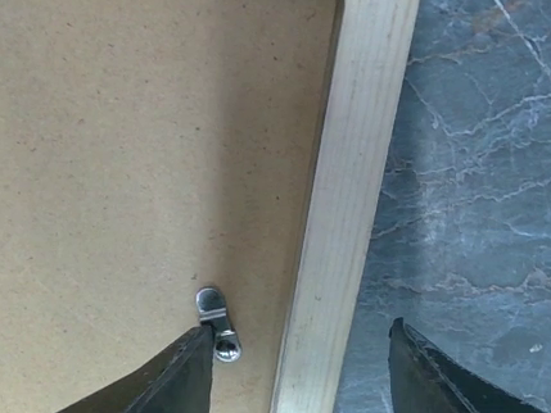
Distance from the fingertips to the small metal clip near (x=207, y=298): 3 centimetres.
